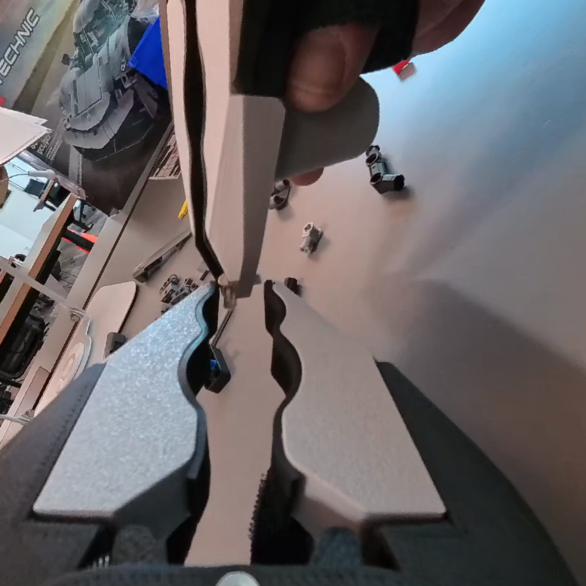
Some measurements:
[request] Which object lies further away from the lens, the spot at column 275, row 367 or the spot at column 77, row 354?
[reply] spot at column 77, row 354
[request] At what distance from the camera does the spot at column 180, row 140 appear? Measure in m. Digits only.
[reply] 0.147
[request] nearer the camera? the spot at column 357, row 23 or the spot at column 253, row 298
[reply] spot at column 357, row 23
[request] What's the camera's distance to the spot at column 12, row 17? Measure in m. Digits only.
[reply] 0.545
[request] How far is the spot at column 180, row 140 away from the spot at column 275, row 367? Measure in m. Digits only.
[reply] 0.094
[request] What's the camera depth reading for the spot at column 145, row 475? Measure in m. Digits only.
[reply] 0.063
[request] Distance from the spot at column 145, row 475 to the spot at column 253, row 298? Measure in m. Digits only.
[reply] 0.183
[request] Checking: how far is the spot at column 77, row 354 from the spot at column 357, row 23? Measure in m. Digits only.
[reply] 0.425
